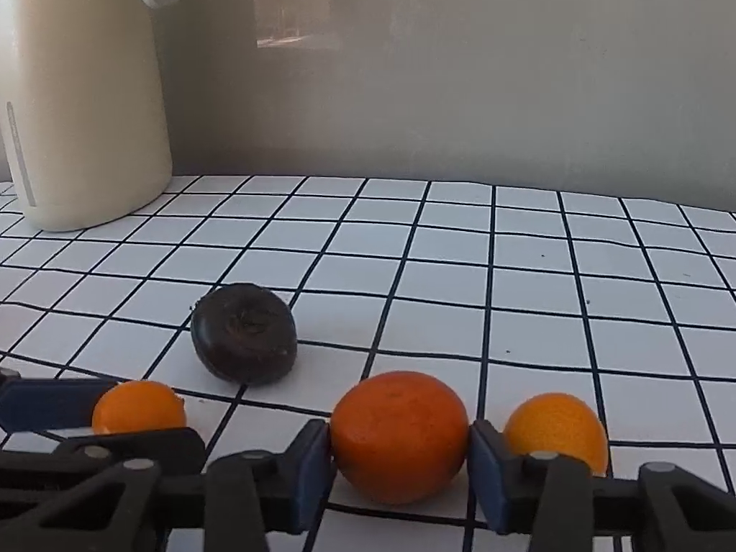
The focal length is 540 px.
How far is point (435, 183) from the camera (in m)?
0.38
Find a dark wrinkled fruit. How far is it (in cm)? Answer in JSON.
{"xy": [242, 327], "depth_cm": 20.1}
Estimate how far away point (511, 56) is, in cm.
35.3
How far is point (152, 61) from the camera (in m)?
0.33
